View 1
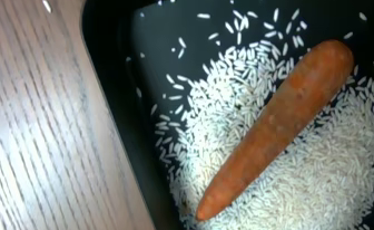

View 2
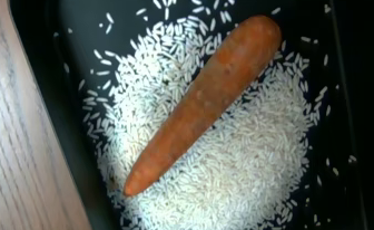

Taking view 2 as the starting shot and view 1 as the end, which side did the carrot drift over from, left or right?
left

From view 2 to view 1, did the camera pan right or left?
left

